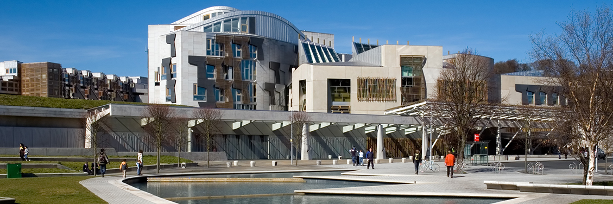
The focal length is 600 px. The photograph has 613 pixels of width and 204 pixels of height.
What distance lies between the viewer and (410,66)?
70.8 metres

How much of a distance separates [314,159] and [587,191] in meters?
40.6

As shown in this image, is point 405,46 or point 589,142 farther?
point 405,46

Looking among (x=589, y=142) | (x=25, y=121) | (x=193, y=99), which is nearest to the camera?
(x=589, y=142)

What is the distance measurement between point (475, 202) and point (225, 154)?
35.6 metres

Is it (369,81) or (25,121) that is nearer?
(25,121)

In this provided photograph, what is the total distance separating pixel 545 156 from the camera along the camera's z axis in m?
61.9

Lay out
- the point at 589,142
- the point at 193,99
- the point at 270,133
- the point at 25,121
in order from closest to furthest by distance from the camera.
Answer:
the point at 589,142, the point at 25,121, the point at 270,133, the point at 193,99

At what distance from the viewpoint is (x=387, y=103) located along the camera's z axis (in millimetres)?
68895

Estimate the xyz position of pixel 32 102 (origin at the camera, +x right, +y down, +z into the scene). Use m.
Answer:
(-21.71, 0.06, 47.69)

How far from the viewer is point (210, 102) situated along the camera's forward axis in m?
70.0

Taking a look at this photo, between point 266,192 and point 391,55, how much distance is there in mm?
49030

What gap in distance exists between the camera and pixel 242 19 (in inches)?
3005

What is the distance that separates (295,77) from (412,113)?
56.0ft

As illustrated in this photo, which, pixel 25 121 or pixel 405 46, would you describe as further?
pixel 405 46

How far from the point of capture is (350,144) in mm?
63100

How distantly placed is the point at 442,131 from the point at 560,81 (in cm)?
2902

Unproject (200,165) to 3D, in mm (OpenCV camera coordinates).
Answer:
(-7749, 4668, 44087)

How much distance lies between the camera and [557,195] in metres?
20.4

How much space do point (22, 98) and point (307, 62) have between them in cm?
3691

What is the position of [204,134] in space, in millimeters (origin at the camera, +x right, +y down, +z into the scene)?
(-8423, 2709, 49708)

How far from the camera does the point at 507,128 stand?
69.9 meters

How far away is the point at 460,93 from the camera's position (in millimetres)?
34703
